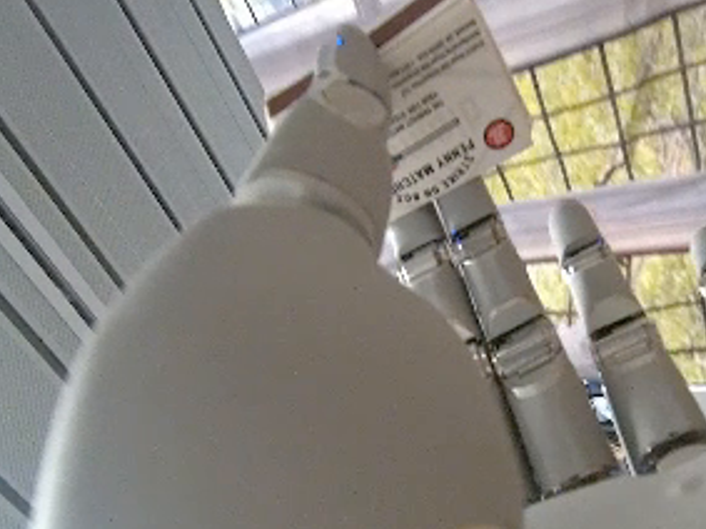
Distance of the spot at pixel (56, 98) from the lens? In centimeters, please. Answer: 141.2 cm
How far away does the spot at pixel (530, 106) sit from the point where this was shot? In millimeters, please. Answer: 599 mm
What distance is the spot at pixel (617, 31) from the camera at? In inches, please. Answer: 20.5 in
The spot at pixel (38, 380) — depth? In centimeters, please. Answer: 122.3 cm
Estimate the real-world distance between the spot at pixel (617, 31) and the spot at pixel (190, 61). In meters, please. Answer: 1.248 m
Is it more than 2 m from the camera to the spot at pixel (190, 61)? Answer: no
